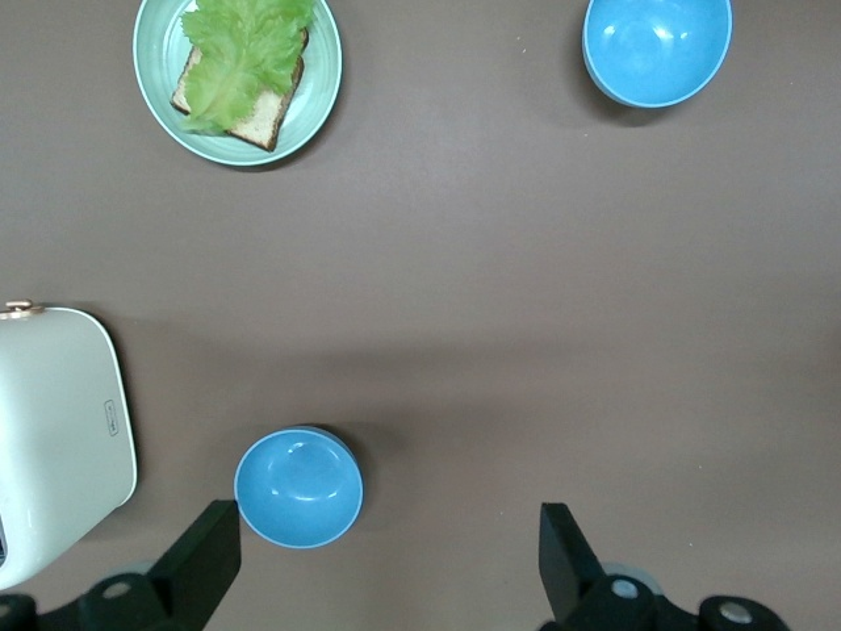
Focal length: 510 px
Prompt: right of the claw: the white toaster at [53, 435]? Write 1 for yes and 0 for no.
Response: 0

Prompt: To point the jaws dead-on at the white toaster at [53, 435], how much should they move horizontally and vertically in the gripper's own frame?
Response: 12.6 in to the left / 2.5 in down.

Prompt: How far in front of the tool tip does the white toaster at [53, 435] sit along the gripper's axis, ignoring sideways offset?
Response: 10.9 in.

